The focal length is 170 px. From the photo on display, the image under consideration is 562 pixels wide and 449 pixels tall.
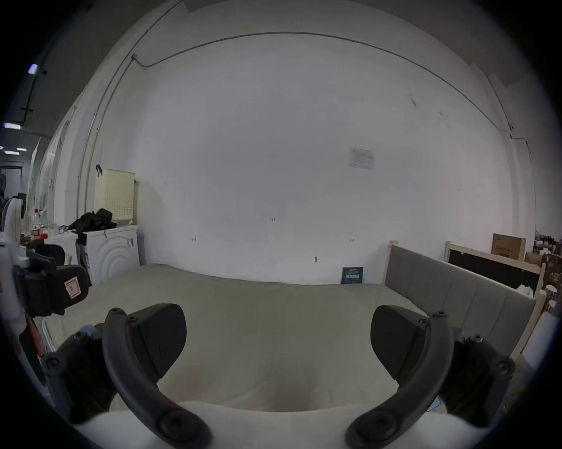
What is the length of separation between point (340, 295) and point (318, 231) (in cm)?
48.2

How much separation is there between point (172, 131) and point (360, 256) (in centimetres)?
200.2

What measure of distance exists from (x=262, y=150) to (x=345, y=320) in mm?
1237

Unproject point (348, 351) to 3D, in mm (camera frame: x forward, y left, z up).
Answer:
(484, -258, -485)

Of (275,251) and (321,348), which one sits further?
(275,251)

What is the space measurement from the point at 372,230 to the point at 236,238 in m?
1.06

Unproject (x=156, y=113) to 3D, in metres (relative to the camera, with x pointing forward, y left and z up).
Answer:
(1.174, 1.320, 1.180)

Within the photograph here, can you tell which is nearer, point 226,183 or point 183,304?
point 183,304

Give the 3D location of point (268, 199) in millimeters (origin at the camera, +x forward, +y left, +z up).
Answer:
(1204, 89, 185)

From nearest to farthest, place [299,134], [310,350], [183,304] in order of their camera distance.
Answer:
[310,350]
[183,304]
[299,134]

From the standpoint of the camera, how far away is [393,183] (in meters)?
1.16

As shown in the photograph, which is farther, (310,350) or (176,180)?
(176,180)

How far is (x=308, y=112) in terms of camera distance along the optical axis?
114.5 centimetres

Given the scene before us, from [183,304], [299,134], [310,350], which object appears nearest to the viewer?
[310,350]

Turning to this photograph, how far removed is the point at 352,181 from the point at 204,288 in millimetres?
1298

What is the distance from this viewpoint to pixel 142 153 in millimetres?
1224

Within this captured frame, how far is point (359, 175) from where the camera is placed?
1170mm

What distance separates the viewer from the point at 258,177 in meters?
1.20

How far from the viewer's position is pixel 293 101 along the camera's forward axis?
1139mm

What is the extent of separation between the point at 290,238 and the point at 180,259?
37.84 inches

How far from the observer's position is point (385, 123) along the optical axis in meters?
1.12

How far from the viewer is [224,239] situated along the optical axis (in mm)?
1232

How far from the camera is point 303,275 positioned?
1224mm
